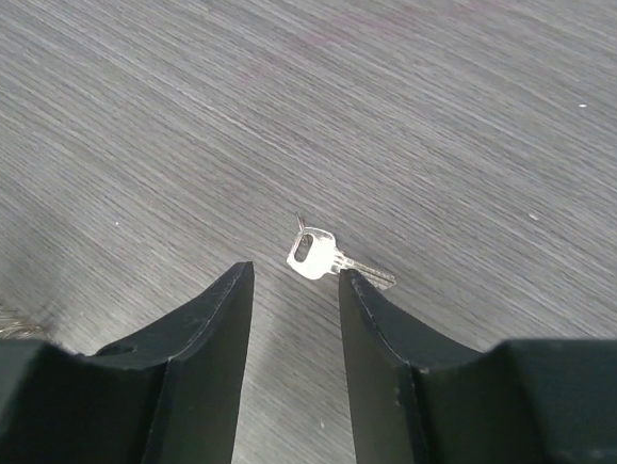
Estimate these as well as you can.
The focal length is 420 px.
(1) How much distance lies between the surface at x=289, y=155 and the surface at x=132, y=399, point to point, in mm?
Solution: Straight line: 179 mm.
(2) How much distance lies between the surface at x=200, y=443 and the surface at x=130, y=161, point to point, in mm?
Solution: Straight line: 185 mm.
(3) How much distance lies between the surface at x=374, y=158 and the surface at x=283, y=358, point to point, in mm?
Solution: Straight line: 109 mm.
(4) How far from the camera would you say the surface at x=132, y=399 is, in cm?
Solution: I'd estimate 4.9 cm.
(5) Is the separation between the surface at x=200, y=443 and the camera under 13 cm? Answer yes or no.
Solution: Yes
